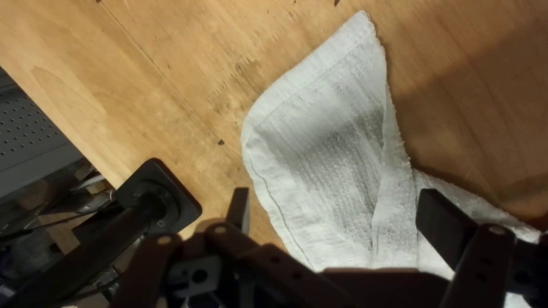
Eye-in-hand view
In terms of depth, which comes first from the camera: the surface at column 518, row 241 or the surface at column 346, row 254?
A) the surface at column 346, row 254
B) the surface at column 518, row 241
B
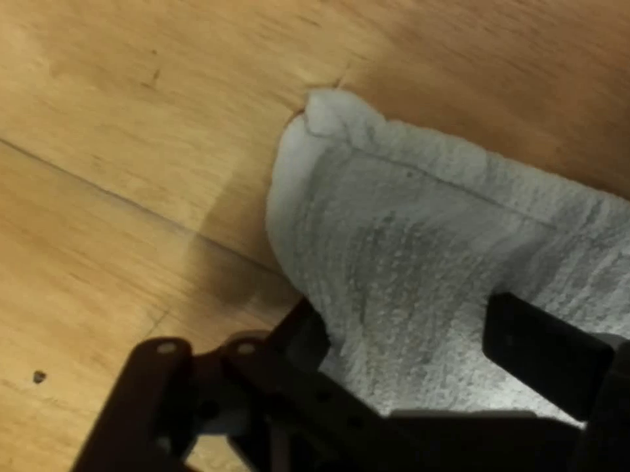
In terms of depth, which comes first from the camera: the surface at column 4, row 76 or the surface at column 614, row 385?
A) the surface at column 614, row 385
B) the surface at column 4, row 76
A
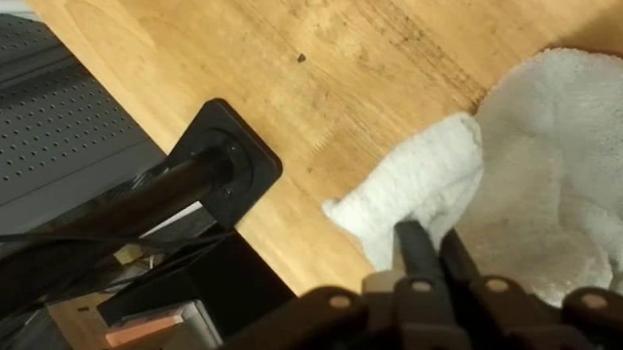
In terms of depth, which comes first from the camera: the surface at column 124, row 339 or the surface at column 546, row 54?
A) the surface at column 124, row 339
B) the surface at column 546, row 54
B
